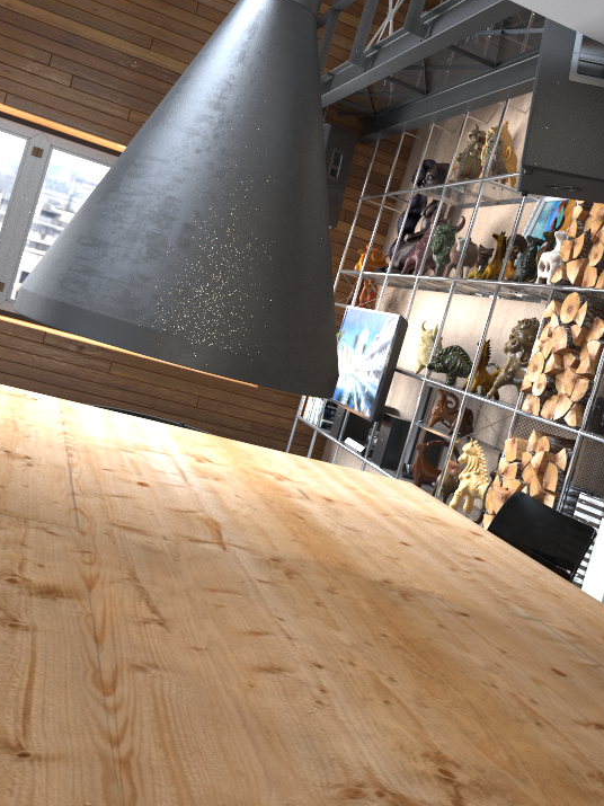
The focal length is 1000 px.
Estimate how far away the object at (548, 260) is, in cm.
474.5
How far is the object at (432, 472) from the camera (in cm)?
534.3
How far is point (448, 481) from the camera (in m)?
5.064
